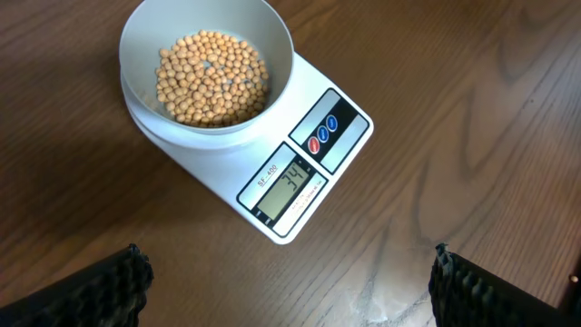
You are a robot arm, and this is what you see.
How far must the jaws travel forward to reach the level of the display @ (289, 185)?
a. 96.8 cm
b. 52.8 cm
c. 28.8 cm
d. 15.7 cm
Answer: d
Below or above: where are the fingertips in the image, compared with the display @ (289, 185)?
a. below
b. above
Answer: a
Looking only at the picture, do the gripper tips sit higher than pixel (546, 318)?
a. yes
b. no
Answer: a
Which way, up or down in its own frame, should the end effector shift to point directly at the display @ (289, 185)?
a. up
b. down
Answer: b
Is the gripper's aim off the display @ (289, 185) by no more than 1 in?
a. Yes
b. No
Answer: b
